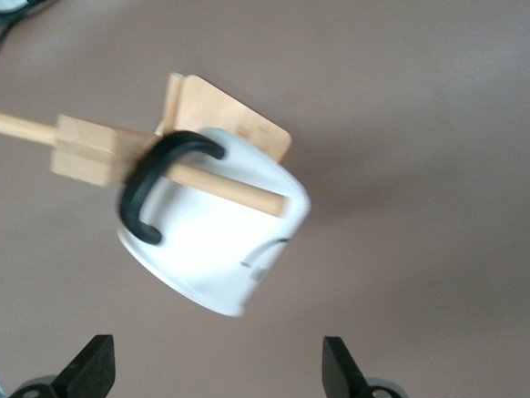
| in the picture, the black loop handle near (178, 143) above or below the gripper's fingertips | above |
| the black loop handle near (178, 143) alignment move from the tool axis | left: 1.9 cm / up: 9.9 cm |
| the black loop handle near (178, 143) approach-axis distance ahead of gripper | 0.9 cm |
